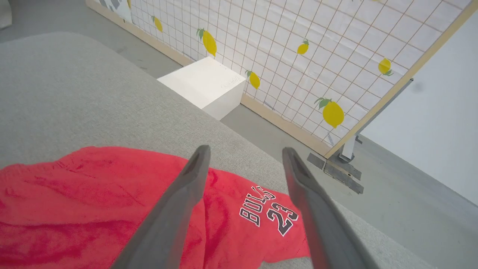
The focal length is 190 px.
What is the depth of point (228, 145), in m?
0.30
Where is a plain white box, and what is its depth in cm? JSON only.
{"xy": [203, 83], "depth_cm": 72.8}
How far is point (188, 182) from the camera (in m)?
0.08
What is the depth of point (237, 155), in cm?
28.9
